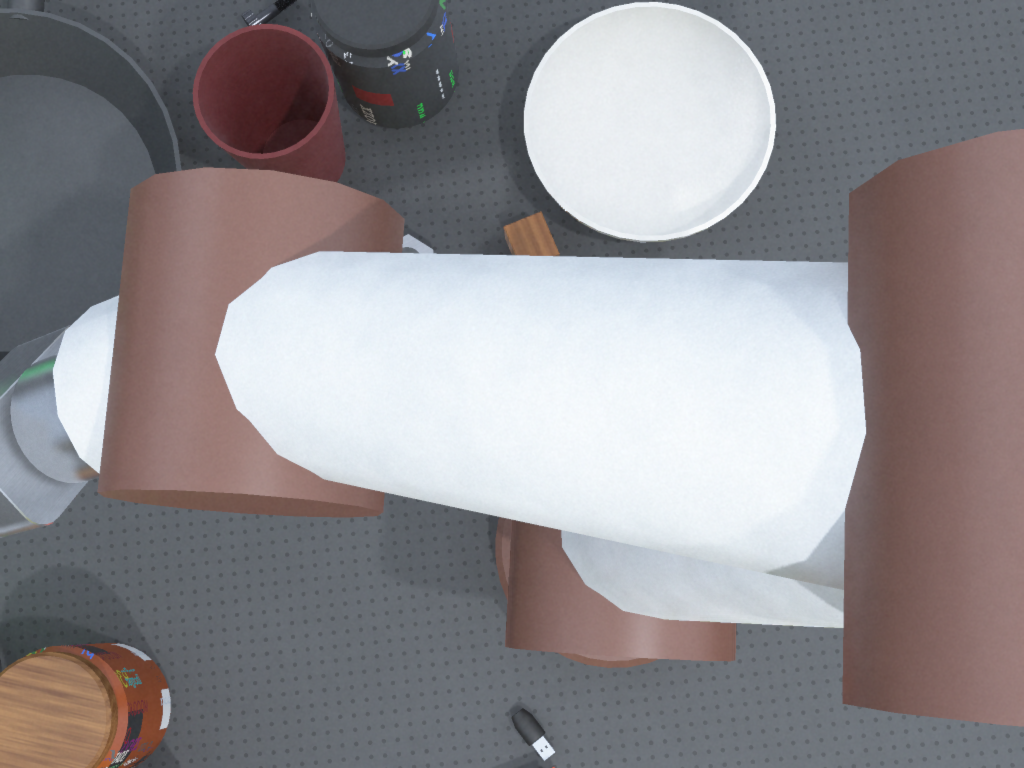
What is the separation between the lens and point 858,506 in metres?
0.284

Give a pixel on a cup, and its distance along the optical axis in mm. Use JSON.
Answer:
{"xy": [271, 102], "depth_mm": 829}

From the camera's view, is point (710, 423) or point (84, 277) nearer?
point (710, 423)

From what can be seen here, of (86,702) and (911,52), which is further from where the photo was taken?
(911,52)

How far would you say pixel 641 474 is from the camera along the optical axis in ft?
1.083

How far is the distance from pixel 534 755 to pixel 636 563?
13.29 inches

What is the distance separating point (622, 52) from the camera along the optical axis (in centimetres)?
84.4

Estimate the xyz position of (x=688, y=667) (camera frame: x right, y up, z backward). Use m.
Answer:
(0.105, -0.169, -0.792)

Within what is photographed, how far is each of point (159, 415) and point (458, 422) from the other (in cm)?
13.4

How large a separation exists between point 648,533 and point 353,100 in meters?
0.545

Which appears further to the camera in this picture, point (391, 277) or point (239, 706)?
point (239, 706)

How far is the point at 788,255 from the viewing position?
2.732ft

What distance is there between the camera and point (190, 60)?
2.861ft

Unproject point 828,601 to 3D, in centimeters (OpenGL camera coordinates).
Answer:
(8.6, -5.9, -36.1)

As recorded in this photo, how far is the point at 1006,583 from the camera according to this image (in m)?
0.246

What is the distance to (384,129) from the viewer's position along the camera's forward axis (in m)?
0.858

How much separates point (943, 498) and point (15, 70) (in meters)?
0.768

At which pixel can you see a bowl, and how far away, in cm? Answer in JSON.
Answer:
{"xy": [649, 121], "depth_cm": 84.8}

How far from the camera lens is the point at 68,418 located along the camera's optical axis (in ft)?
1.671
